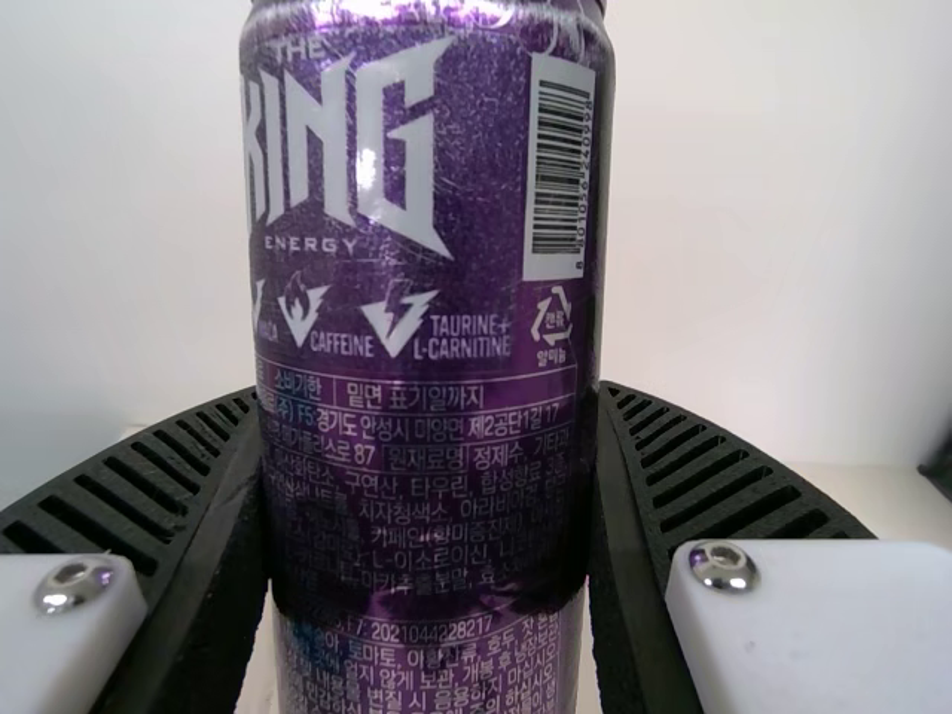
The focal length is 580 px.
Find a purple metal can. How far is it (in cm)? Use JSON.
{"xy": [427, 137], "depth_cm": 7.2}
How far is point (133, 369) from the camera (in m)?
0.304
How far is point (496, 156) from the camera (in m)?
0.074
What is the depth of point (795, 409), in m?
0.341
